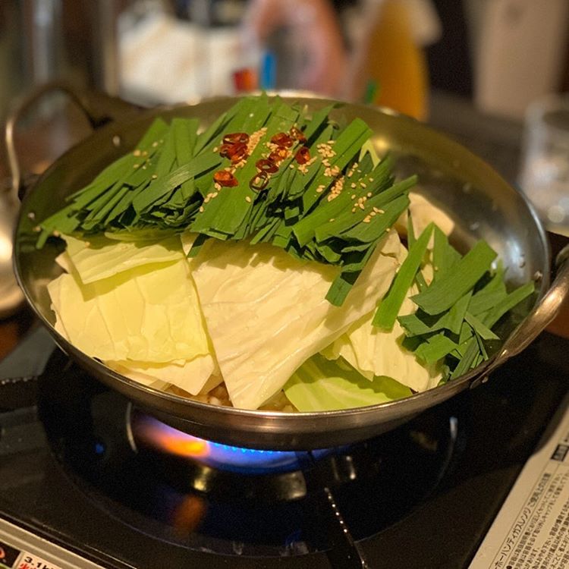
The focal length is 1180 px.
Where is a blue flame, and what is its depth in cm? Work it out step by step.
Pixel: (221, 450)
Edges: (136, 433), (330, 453)
Span in pixels = sqrt((330 - 136)^2 + (453 - 433)^2) = 195 px
Real span: about 9.5 cm
Distance from the camera = focal length * real span / span in pixels = 1180 * 9.5 / 195 = 57.5 cm
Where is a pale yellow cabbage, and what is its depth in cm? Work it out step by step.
Pixel: (277, 309)
Edges: (210, 337), (398, 264)
Span in pixels = sqrt((398 - 210)^2 + (337 - 264)^2) = 202 px
Real span: about 9.1 cm
Distance from the camera = focal length * real span / span in pixels = 1180 * 9.1 / 202 = 53.2 cm
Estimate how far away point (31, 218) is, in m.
0.594
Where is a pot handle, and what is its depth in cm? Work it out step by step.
Pixel: (82, 99)
Edges: (6, 149), (117, 97)
Span in pixels = sqrt((117 - 6)^2 + (149 - 97)^2) = 123 px
Real span: about 6.8 cm
Distance from the camera = focal length * real span / span in pixels = 1180 * 6.8 / 123 = 65.2 cm
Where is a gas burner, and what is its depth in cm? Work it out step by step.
Pixel: (230, 479)
Edges: (54, 452), (427, 495)
Span in pixels = sqrt((427 - 54)^2 + (495 - 452)^2) = 375 px
Real span: about 18.0 cm
Distance from the camera = focal length * real span / span in pixels = 1180 * 18.0 / 375 = 56.6 cm
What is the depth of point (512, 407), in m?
0.597
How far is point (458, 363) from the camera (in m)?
0.538
